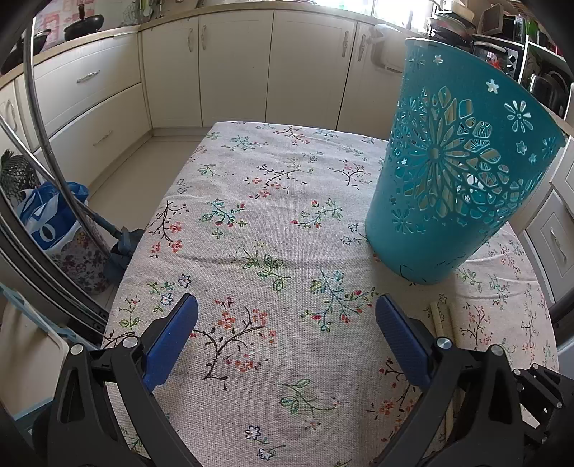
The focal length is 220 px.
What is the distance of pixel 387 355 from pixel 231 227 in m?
0.15

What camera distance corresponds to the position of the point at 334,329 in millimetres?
127

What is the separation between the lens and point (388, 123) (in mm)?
948

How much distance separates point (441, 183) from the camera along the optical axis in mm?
98

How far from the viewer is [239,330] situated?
12.0 centimetres

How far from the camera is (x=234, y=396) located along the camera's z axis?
9.3cm

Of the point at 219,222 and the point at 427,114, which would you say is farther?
the point at 219,222

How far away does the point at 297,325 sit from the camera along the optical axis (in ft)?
0.42

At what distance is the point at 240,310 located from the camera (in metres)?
0.13

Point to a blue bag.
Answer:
(47, 223)

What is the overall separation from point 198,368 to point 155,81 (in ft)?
4.52

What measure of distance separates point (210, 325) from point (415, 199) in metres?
0.15

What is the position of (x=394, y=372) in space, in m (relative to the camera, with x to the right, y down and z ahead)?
(0.070, 0.089, 0.108)

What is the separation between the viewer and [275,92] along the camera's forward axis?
92.9 centimetres

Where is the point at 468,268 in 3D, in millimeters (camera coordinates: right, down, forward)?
(189, 36, 168)

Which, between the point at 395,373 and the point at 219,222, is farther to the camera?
the point at 219,222

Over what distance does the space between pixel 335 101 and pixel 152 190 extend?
0.95 meters
